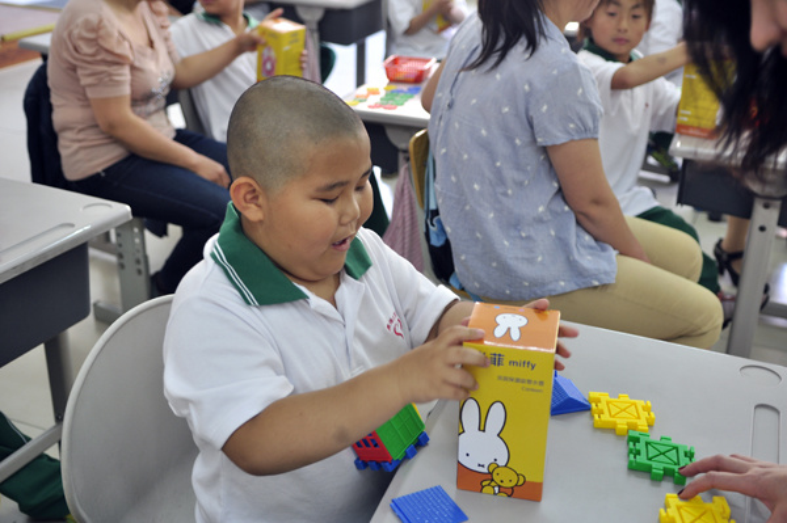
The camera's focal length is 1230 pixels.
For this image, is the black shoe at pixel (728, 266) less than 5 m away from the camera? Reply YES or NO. YES
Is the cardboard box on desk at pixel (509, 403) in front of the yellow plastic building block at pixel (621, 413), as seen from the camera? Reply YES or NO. YES
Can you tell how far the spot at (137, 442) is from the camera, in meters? 1.403
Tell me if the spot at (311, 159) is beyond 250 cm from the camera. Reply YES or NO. NO
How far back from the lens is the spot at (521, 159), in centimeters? 176.2
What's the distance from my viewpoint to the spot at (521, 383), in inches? 44.5
